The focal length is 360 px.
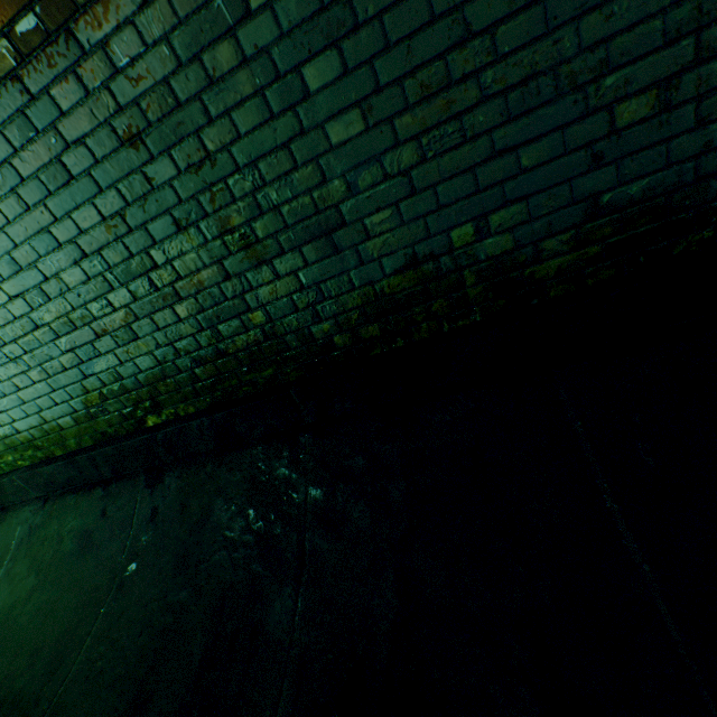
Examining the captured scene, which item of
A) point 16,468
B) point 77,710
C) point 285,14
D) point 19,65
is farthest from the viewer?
point 16,468

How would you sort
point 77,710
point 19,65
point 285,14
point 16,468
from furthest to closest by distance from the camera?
1. point 16,468
2. point 77,710
3. point 19,65
4. point 285,14

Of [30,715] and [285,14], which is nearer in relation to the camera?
[285,14]

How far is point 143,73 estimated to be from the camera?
4.38 ft

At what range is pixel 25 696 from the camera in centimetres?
174

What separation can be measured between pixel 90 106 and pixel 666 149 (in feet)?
7.12

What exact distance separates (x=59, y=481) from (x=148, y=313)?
70.0 inches

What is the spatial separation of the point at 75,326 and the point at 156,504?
3.77 feet

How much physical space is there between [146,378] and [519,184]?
2.20 m

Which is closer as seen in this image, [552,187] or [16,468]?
[552,187]

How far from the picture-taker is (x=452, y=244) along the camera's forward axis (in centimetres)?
153

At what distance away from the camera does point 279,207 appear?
1.54 m

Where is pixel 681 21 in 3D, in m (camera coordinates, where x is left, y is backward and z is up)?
(-0.99, -1.10, 1.03)

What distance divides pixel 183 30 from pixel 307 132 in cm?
52

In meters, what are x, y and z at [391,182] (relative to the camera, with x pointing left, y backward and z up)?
(-0.13, -1.43, 0.71)

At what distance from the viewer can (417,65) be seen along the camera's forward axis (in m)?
1.23

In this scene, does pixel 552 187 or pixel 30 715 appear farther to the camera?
pixel 30 715

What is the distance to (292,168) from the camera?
4.76 ft

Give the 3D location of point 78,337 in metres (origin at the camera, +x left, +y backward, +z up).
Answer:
(1.61, -2.06, 0.12)

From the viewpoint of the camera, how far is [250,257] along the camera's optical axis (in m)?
1.67

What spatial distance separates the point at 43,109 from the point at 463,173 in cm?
170

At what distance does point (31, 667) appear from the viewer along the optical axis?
1867 mm

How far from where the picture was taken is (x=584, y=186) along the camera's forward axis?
4.47 feet
